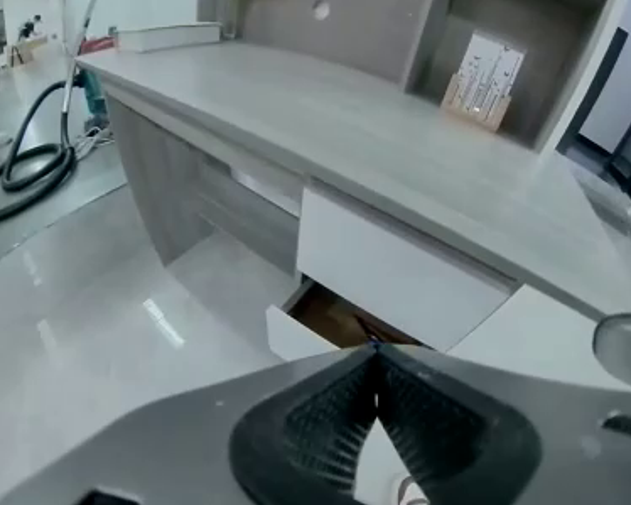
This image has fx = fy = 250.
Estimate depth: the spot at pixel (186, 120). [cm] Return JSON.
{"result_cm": 30.3}

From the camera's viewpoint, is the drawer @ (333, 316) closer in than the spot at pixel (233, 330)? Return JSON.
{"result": true}

